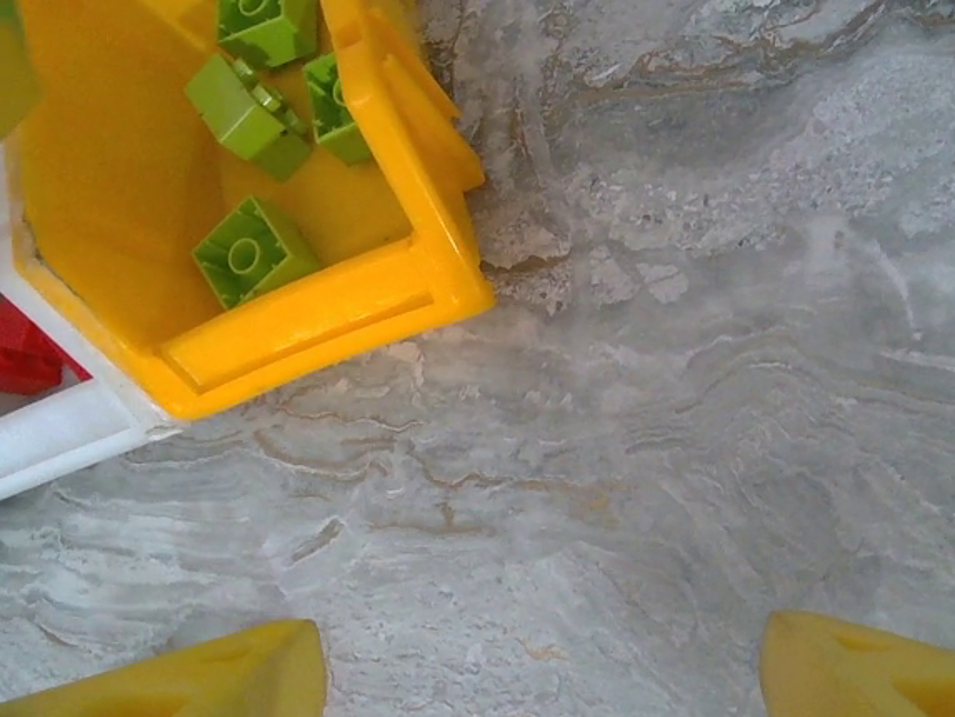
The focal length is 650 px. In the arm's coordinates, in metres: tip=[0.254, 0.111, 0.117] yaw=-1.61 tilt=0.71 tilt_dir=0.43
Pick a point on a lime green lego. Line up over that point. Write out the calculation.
Lime green lego: at (257, 250)
Going straight down, the gripper lands at: (671, 580)
Gap right in the image ≈ -0.131 m
Gap up in the image ≈ 0.111 m
Image right, in the arm's axes = (cos(yaw), sin(yaw)) = (cos(-1.61), sin(-1.61)) = (-0.039, -0.999)
Image up, in the arm's axes = (-sin(yaw), cos(yaw)) = (0.999, -0.039)
Move = gap right × image right + gap up × image up = -0.131 × (-0.039, -0.999) + 0.111 × (0.999, -0.039) = (0.116, 0.127) m
New position = tip + move = (0.254, 0.111) + (0.116, 0.127) = (0.370, 0.238) m
Length of the move = √(0.116² + 0.127²) = 0.172 m
Lined up before the move (within 0.02 m)? 0.172 ≥ 0.02, so no
